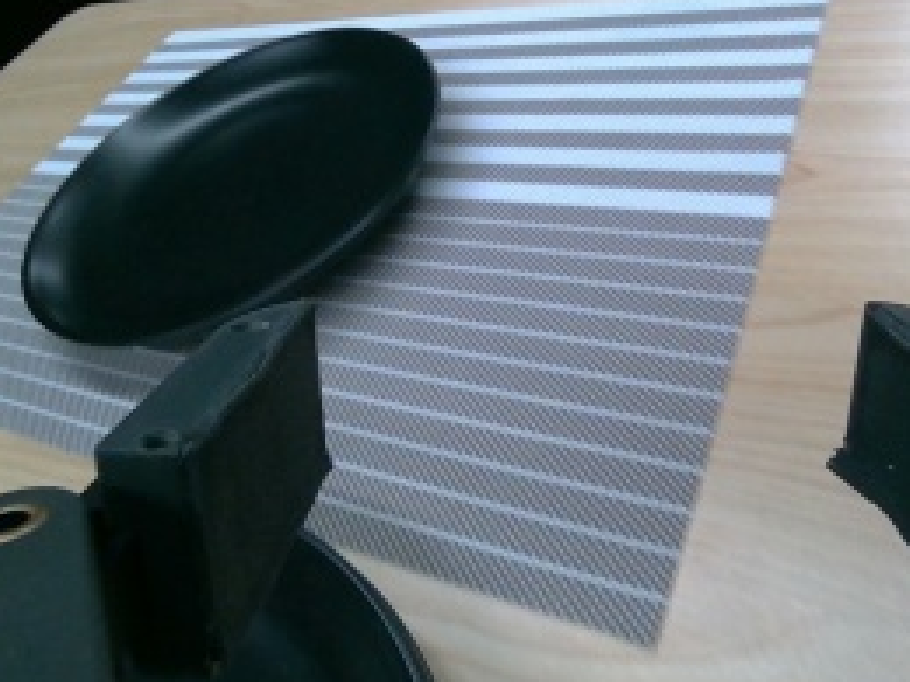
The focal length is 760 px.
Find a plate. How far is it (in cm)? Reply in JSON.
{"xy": [250, 180], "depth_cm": 37.9}
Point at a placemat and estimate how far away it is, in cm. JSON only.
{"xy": [533, 320], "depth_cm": 27.4}
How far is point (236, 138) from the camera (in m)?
0.41
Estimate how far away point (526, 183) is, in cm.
32.3
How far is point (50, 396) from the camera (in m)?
0.33
